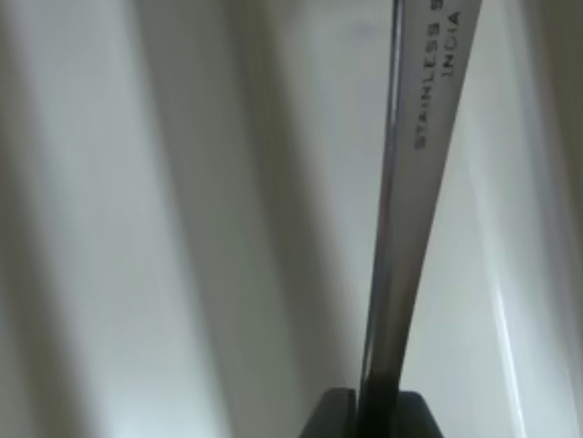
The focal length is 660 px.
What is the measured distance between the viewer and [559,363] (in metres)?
0.213

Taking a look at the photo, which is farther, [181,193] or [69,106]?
[69,106]

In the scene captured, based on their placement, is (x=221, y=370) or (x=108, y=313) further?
(x=108, y=313)

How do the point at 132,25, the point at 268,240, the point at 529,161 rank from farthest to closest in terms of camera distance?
the point at 268,240, the point at 529,161, the point at 132,25

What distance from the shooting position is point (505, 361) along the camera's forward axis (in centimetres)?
22.4

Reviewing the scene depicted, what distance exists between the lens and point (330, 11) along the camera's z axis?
0.217 m

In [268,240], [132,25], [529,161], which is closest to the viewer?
[132,25]

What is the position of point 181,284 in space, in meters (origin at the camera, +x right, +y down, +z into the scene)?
(-0.032, 0.019, 0.204)

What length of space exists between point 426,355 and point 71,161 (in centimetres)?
14.4

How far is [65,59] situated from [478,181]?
151 mm

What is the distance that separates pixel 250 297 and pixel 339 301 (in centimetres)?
3.1

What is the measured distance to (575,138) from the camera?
0.204m

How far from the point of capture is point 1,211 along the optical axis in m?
0.254

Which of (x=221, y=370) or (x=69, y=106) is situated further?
(x=69, y=106)

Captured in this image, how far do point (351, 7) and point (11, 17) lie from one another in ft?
0.400

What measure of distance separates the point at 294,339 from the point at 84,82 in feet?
0.386

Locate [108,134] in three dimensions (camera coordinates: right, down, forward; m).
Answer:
(-0.064, -0.030, 0.241)

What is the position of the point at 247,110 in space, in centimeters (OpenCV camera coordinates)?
(-1.4, -3.7, 22.8)

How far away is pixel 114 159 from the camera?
24.1 cm

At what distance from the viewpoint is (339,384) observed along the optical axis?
236 millimetres

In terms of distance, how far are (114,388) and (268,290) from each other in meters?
0.072

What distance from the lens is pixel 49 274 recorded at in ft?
0.834

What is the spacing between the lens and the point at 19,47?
0.796 feet
